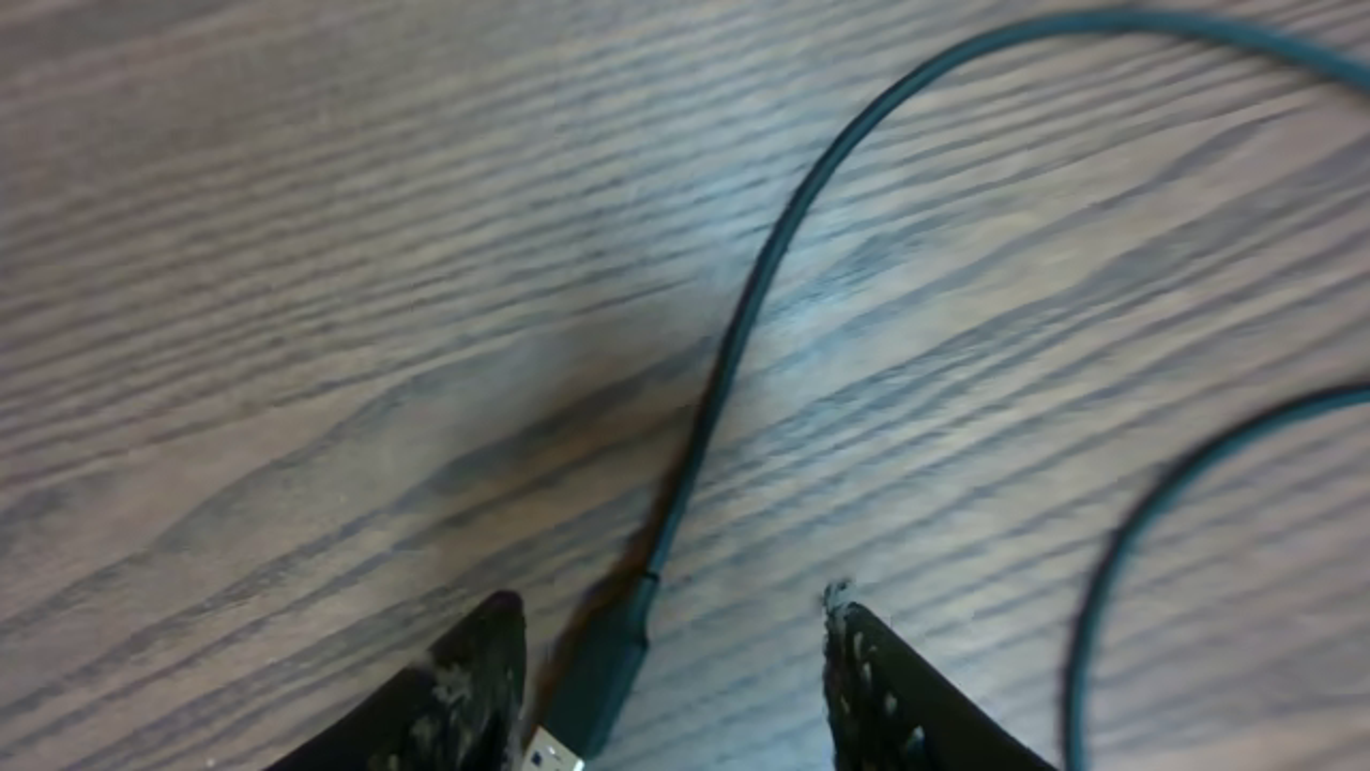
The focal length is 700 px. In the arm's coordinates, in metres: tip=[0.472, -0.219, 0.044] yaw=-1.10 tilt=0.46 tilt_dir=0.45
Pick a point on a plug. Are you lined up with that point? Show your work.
Plug: pixel (602, 675)
Spot straight below the gripper: (680, 550)
Offset right in the picture ≈ -0.015 m
Offset up in the picture ≈ -0.024 m
Picture right, in the arm's axes = (cos(yaw), sin(yaw)) = (cos(-1.10), sin(-1.10)) = (0.454, -0.891)
Picture up, in the arm's axes = (-sin(yaw), cos(yaw)) = (0.891, 0.454)
Move = offset right · picture right + offset up · picture up = -0.015 · (0.454, -0.891) + (-0.024) · (0.891, 0.454) = (-0.028, 0.002) m
Target = tip + move = (0.472, -0.219) + (-0.028, 0.002) = (0.444, -0.217) m
Distance to move = √((-0.028)² + 0.002²) = 0.028 m
Lined up (within 0.02 m)? 0.028 ≥ 0.02, so no
